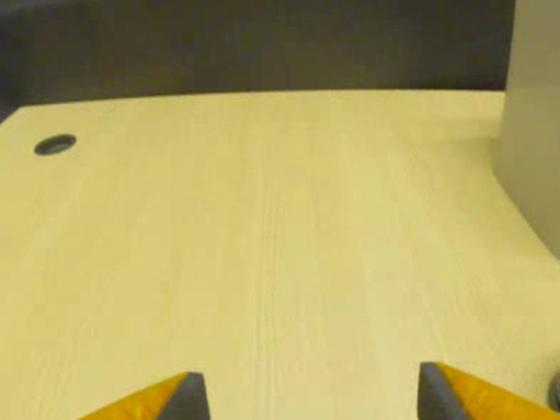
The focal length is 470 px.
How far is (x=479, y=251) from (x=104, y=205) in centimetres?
34.9

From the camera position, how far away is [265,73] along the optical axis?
632 mm

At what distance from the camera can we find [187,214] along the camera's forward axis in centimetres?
41.2

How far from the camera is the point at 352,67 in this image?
2.044 ft

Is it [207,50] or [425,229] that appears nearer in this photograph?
[425,229]

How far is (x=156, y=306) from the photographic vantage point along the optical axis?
0.316m

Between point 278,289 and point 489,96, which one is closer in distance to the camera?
point 278,289

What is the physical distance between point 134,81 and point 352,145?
35.6 cm

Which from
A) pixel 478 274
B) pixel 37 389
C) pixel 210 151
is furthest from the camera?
pixel 210 151

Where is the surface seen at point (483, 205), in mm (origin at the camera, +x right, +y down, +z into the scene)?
(191, -2, 399)

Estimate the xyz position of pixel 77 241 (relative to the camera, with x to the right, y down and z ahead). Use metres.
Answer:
(-0.182, 0.034, 0.381)

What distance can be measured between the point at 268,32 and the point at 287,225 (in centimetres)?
35.7

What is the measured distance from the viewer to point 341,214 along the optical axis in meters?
0.403

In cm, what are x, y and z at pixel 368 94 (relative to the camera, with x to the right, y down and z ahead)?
(13.0, -19.3, 64.2)

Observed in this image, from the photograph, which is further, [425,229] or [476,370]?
[425,229]

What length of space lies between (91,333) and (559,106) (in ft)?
1.290

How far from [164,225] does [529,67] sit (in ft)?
1.164

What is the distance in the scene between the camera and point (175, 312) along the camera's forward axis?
0.312m

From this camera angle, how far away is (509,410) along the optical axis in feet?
0.346

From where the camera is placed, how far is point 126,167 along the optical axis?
19.28 inches

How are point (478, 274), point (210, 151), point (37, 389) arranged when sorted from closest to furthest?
point (37, 389)
point (478, 274)
point (210, 151)

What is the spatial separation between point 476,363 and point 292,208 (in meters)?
0.224

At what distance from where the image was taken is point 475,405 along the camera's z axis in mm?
114
